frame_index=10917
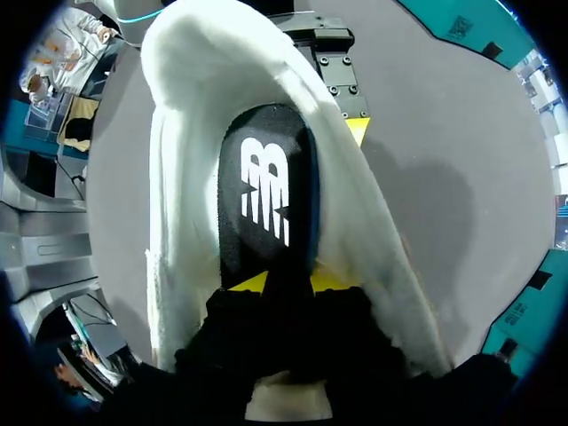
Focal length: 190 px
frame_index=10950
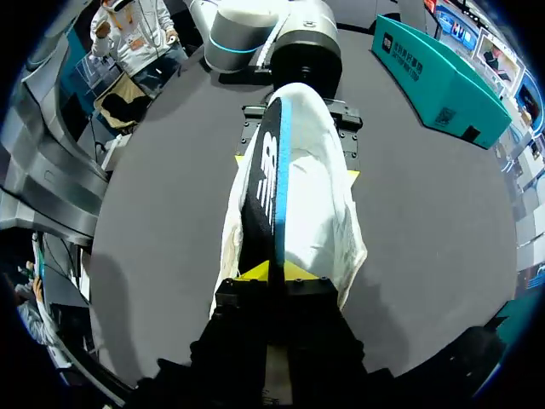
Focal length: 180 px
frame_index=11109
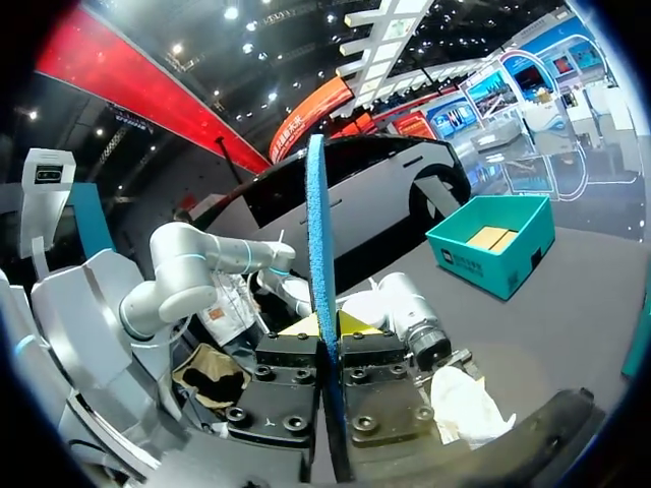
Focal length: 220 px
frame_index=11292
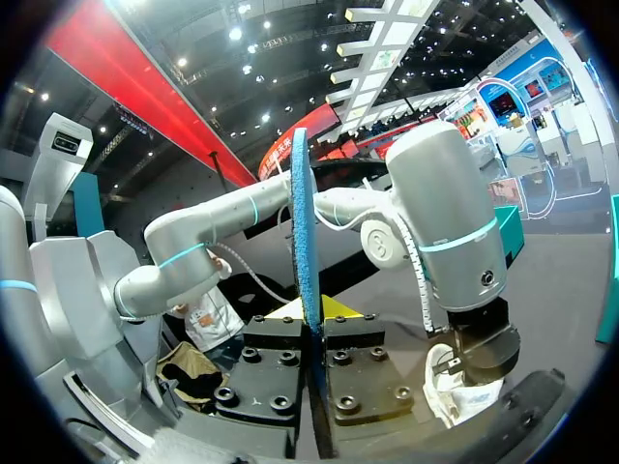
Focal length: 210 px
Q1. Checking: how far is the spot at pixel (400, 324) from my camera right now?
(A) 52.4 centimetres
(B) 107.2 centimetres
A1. (A)

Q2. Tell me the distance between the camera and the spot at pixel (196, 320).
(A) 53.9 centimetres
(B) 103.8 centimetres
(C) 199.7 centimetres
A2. (B)

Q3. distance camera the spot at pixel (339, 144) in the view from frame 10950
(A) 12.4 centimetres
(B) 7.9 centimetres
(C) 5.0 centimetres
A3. (A)

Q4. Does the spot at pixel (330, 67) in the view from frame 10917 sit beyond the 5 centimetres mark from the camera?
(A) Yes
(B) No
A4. (A)

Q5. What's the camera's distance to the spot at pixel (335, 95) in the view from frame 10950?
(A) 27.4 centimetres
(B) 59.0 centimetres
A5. (A)

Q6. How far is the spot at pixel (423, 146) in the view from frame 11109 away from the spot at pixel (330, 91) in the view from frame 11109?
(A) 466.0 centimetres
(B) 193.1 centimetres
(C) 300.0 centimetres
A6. (A)

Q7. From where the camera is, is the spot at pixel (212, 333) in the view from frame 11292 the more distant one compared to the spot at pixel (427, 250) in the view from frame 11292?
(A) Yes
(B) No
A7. (A)

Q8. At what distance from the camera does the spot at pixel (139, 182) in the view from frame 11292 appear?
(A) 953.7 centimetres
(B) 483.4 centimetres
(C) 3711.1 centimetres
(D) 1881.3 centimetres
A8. (B)

